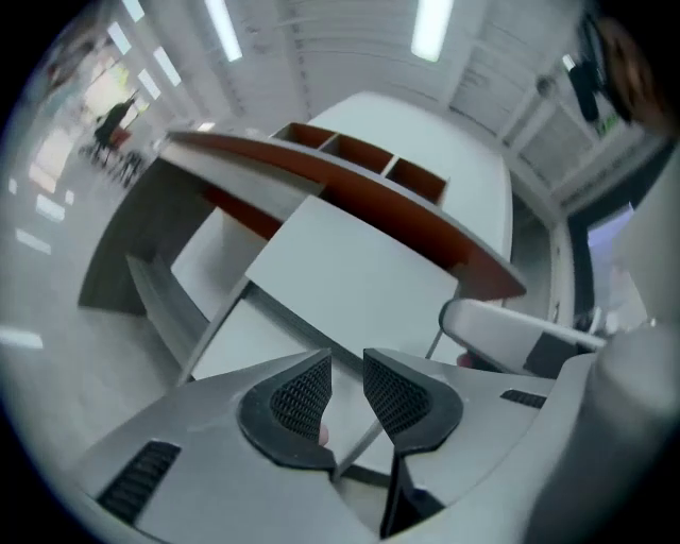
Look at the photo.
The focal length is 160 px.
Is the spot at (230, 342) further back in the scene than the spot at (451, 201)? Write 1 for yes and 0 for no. 0
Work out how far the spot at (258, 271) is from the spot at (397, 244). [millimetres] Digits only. 151
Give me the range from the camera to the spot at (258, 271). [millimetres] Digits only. 156
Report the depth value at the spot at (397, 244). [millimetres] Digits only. 167
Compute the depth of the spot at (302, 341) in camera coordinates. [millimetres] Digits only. 155
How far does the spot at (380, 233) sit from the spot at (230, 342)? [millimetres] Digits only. 207
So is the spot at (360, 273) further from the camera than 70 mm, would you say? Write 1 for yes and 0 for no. 1
